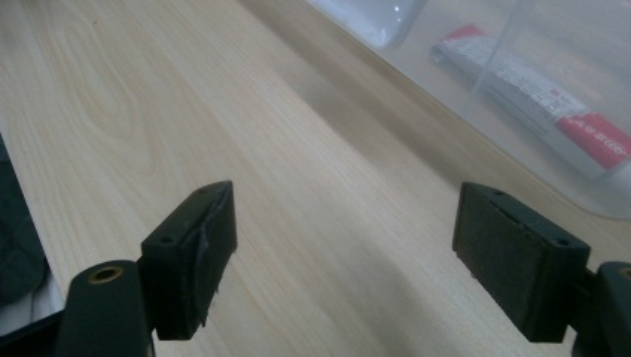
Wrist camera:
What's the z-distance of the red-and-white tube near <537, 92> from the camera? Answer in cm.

15.9 cm

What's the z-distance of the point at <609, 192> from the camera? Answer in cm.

14.6 cm

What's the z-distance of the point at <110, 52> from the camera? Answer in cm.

22.4 cm

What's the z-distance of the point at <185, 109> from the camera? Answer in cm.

19.6 cm

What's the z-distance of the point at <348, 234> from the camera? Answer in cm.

15.1 cm

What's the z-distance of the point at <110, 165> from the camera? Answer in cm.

18.1 cm

